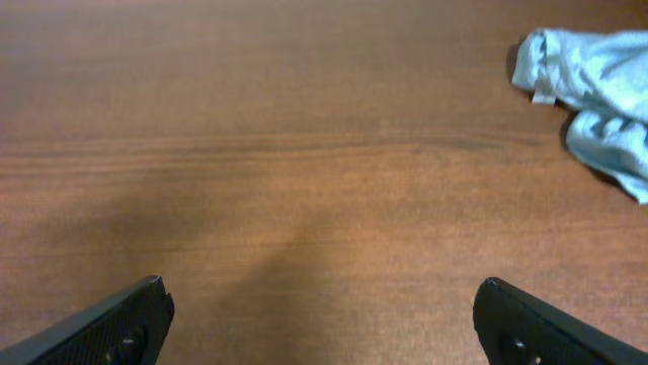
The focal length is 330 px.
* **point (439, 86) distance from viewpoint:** 0.303 metres
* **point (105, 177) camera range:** 0.258 metres
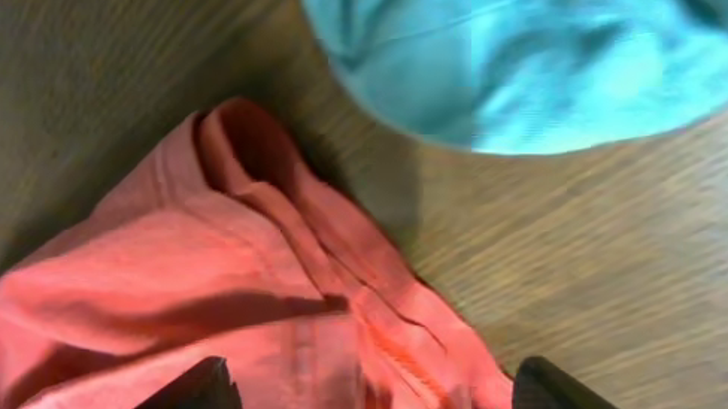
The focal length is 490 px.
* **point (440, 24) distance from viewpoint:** 0.094 metres
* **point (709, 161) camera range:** 0.110 metres
